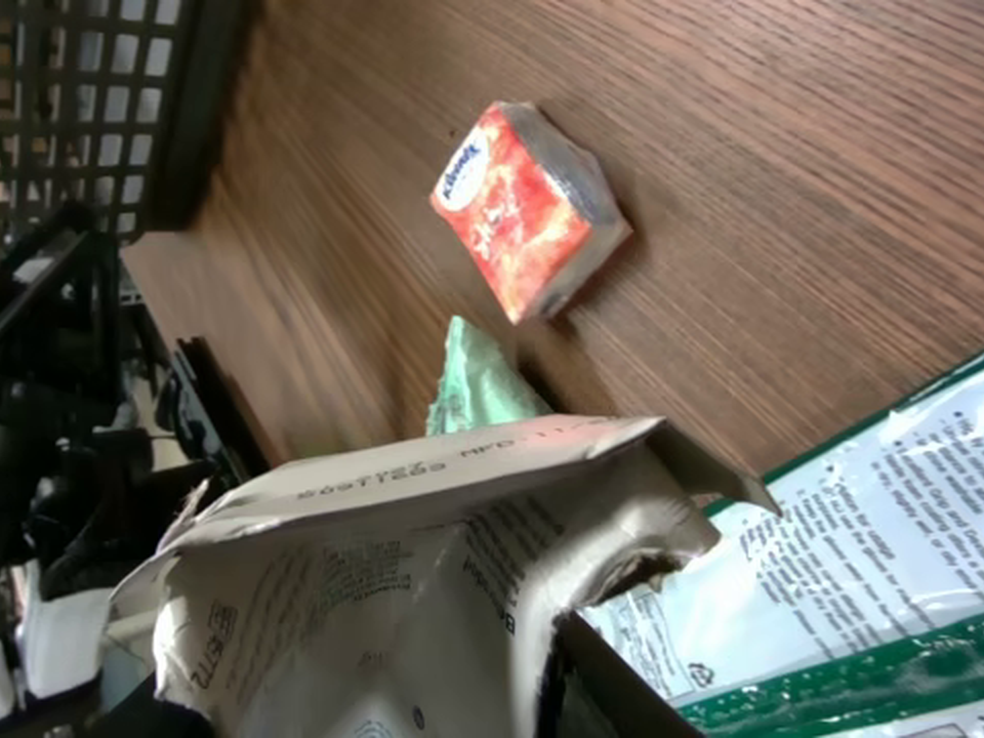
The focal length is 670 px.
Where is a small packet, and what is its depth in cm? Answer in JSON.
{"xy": [523, 201], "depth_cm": 24.7}
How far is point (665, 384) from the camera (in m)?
0.24
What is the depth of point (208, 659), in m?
0.07
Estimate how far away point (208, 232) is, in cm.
52.7
